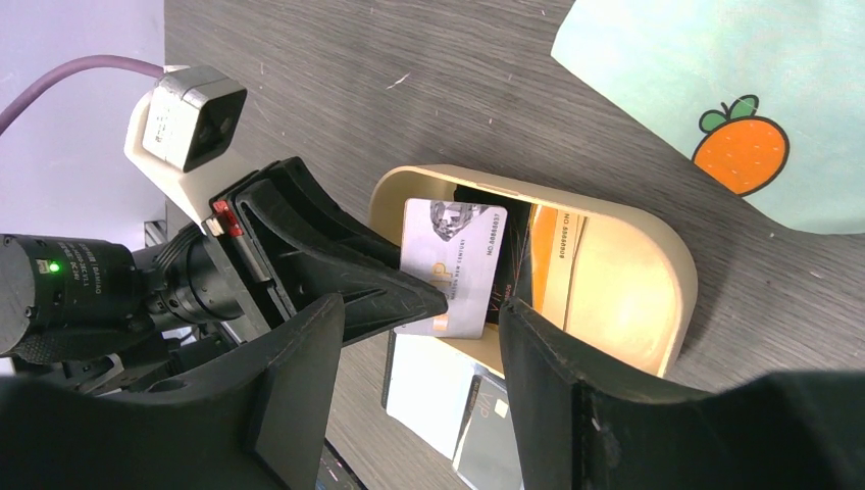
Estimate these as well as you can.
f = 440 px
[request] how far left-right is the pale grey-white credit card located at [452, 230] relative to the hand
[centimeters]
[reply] Should be 1.5 centimeters right.
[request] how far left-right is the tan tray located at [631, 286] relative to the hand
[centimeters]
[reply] Should be 10.3 centimeters right.
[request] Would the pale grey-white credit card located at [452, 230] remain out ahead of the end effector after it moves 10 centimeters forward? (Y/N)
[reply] N
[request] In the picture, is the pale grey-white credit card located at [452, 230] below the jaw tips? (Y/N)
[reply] N.
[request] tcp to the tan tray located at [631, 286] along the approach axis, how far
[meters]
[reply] Approx. 0.042 meters.
